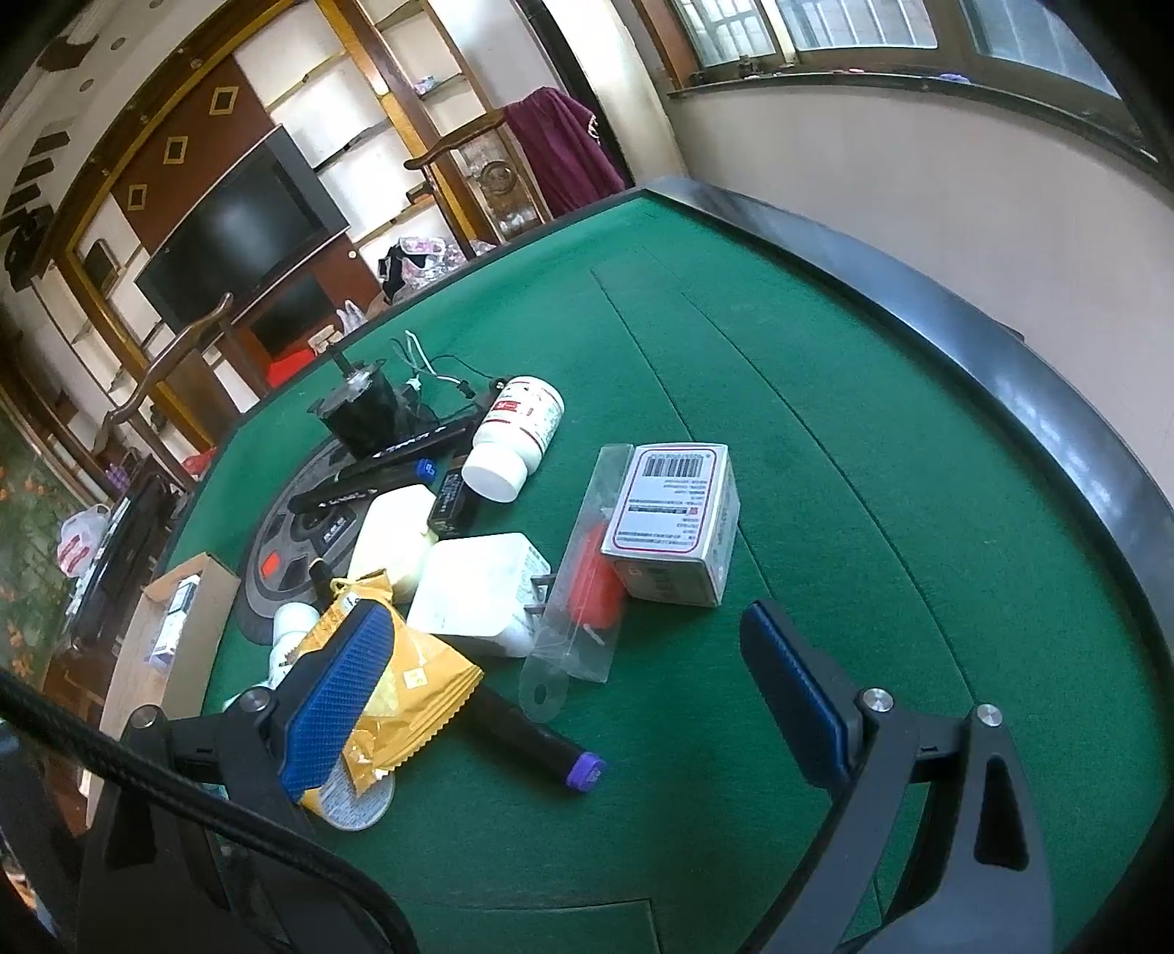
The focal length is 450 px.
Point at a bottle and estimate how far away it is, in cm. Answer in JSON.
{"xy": [511, 442], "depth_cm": 21.0}
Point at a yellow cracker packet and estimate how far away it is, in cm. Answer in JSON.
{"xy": [425, 680], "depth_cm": 13.6}
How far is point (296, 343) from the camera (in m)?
2.018
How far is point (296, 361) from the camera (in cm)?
202.7
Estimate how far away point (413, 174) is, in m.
1.617
